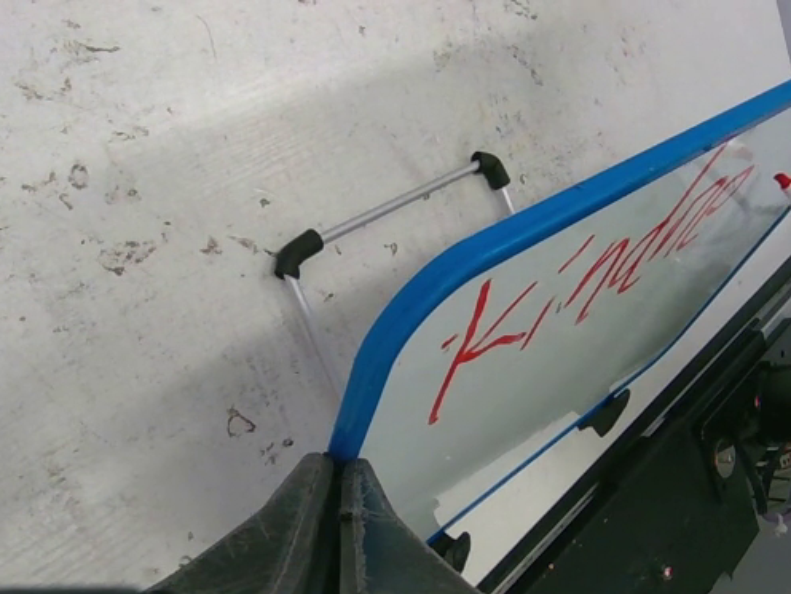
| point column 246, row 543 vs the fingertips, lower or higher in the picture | lower |
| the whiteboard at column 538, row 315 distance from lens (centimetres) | 16.7 |
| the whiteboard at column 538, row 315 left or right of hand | right |
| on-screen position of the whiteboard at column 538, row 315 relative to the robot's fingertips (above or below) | above |
